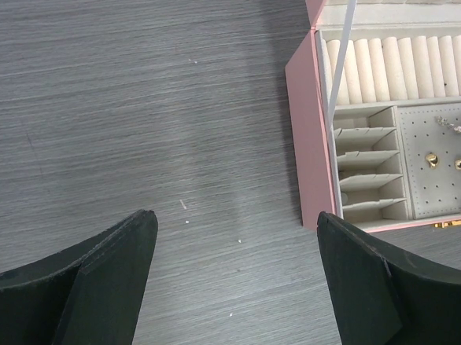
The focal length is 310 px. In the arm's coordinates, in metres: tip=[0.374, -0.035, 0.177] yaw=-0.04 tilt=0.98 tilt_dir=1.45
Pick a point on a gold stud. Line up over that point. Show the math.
Gold stud: pixel (432, 158)
Spot straight below the gripper: (216, 214)
Offset right in the image ~ 0.176 m
Offset up in the image ~ 0.048 m
Image right, in the arm's axes = (cos(yaw), sin(yaw)) = (cos(-0.04), sin(-0.04)) = (0.999, -0.040)
Image up, in the arm's axes = (-sin(yaw), cos(yaw)) = (0.040, 0.999)
Move = offset right * image right + offset up * image up = 0.176 * (0.999, -0.040) + 0.048 * (0.040, 0.999) = (0.178, 0.041) m
Goal = tip + move = (0.374, -0.035) + (0.178, 0.041) = (0.552, 0.006) m
Length of the move = sqrt(0.178**2 + 0.041**2) = 0.183 m
Lined up before the move (within 0.02 m)? 0.183 >= 0.02, so no
